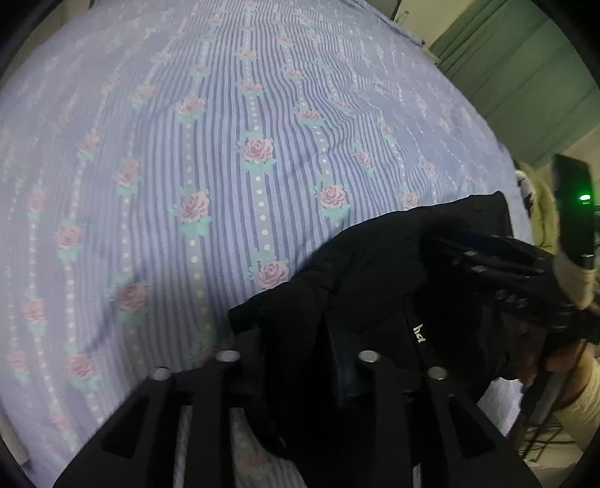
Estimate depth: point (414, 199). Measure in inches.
It's about 8.0 in away.
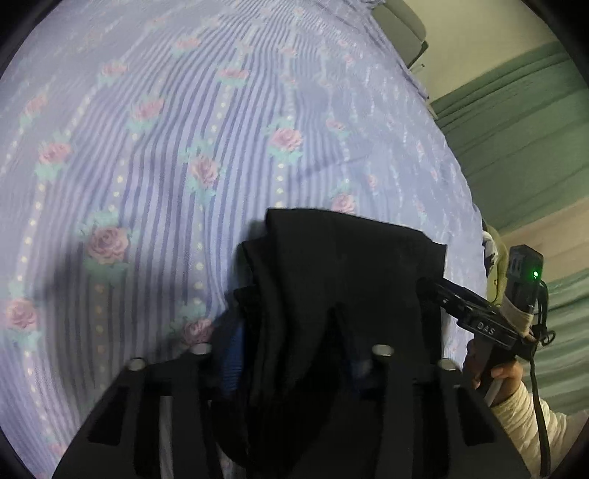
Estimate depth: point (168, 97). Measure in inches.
It's about 4.1 in away.
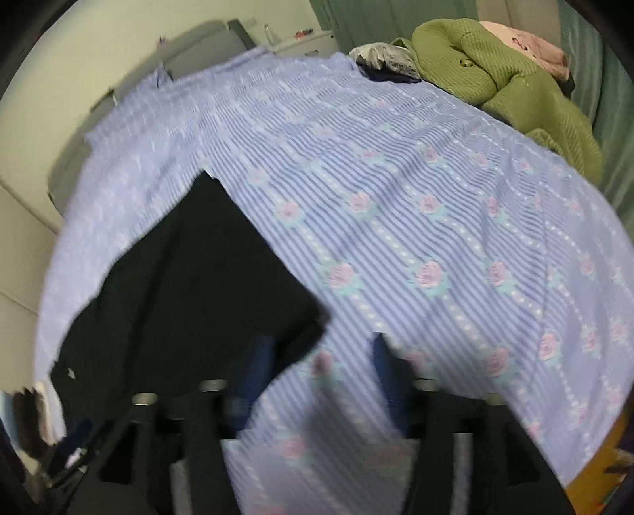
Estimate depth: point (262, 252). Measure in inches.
It's about 8.7 in away.
